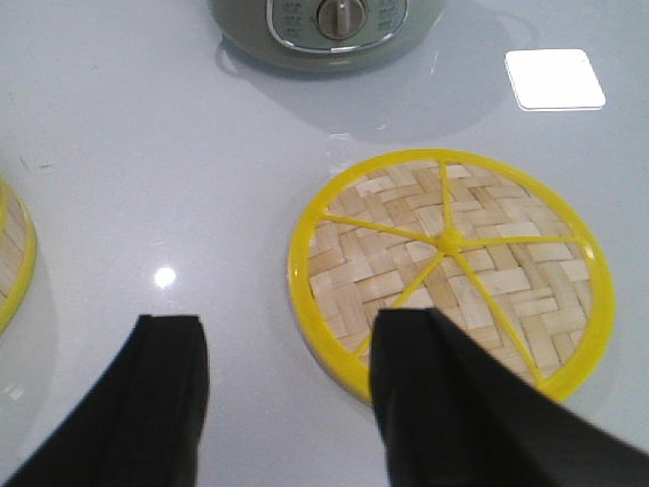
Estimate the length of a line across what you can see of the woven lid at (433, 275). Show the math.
True span ≈ 22.2 cm
Edge pixels: (288, 276), (610, 274)
Apparent span = √((610 - 288)² + (276 - 274)²) = 322 px
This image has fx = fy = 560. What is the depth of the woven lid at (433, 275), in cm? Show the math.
Distance = focal length × true span / apparent span = 560 × 22.2 / 322 = 38.6 cm
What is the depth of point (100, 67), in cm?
58.2
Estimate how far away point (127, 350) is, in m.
0.096
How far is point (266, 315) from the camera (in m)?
0.406
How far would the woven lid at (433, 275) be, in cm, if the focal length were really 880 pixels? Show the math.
Distance = focal length × true span / apparent span = 880 × 22.2 / 322 = 60.7 cm
